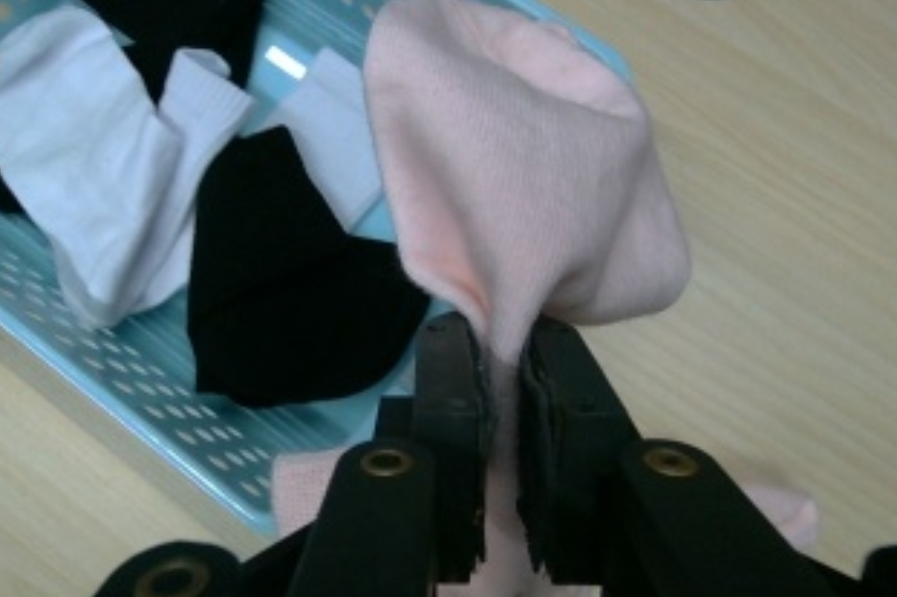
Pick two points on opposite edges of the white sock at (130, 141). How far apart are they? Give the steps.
Physical size ≈ 11.3 cm
Endpoints: (22, 199), (233, 86)
Size in pixels = √((233 - 22)² + (199 - 86)²) = 239 px
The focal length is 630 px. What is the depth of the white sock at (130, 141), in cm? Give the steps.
Distance from the camera = focal length × physical size / size in pixels = 630 × 11.3 / 239 = 29.8 cm
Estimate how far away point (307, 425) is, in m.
0.286
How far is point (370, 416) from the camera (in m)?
0.283
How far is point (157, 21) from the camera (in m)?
0.317
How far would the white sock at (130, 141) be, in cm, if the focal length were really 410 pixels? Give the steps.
Distance from the camera = focal length × physical size / size in pixels = 410 × 11.3 / 239 = 19.4 cm
